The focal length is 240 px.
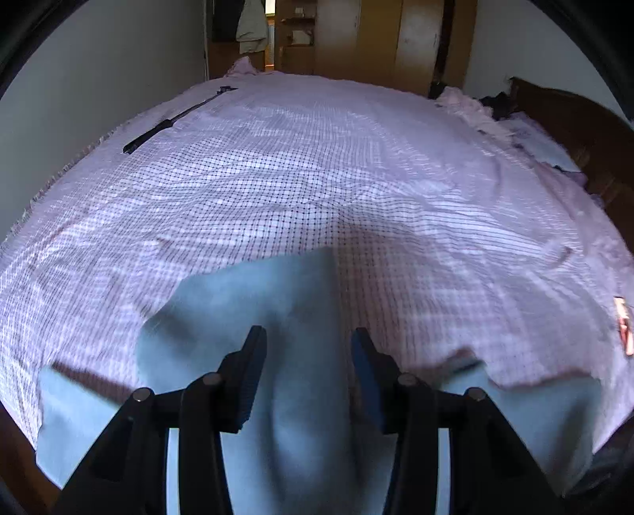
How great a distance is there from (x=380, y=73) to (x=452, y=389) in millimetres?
2688

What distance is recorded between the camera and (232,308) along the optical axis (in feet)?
0.532

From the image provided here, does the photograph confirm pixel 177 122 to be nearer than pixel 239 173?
No

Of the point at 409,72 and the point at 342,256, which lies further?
the point at 409,72

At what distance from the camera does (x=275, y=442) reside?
104 mm

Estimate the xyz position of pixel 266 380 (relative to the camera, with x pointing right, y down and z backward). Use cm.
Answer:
(-2.3, 6.2, -12.6)

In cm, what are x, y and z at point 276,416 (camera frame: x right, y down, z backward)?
(-1.6, 7.8, -11.3)

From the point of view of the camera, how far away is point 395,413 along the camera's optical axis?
6.6cm

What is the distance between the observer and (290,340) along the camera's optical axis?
14.2cm

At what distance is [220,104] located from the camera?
54.9cm

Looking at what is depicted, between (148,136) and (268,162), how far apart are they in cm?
33.4

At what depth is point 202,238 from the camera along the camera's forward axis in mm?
227

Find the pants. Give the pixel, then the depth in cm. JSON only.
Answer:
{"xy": [258, 300], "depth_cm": 16.4}

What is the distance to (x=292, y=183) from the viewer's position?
0.286m

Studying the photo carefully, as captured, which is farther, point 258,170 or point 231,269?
point 258,170

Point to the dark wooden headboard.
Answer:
(574, 118)

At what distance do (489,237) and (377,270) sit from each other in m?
0.191

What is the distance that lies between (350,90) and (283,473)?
1149mm

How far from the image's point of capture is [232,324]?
153 millimetres
